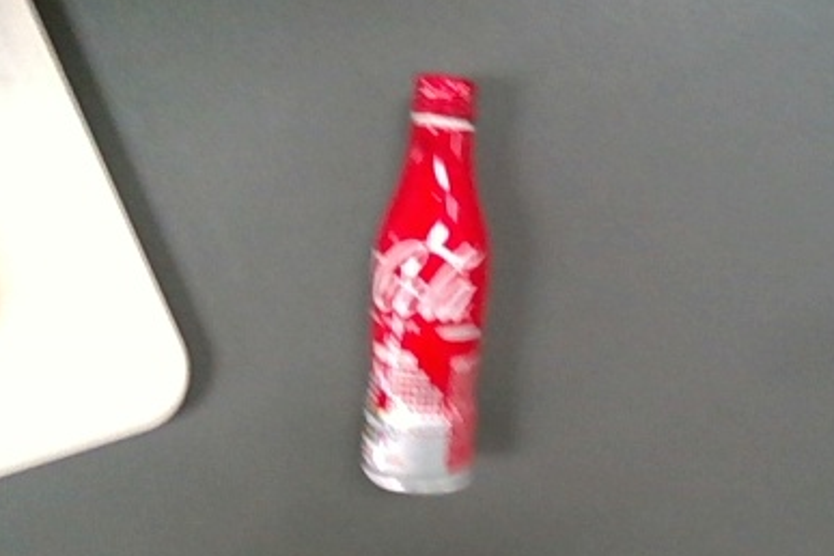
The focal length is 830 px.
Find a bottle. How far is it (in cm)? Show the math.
Position in the image: (432, 248)
Endpoints: (416, 493), (443, 74)
Size in pixels = √((443 - 416)² + (493 - 74)²) = 420 px
Physical size ≈ 18.6 cm
Distance = focal length · physical size / size in pixels = 830 · 18.6 / 420 = 36.8 cm
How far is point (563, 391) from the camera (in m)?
0.425
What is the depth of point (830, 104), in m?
0.394
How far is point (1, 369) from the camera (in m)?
0.412
